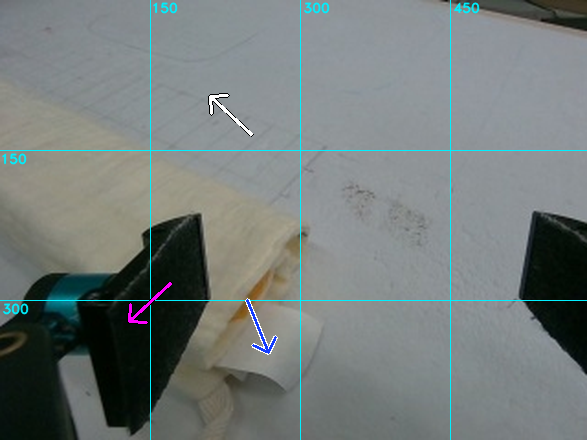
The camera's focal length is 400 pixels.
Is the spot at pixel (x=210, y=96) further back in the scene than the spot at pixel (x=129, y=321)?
yep
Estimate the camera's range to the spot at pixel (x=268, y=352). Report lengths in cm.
14.7 cm
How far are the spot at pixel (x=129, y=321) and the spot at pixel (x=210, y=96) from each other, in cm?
23.5 cm
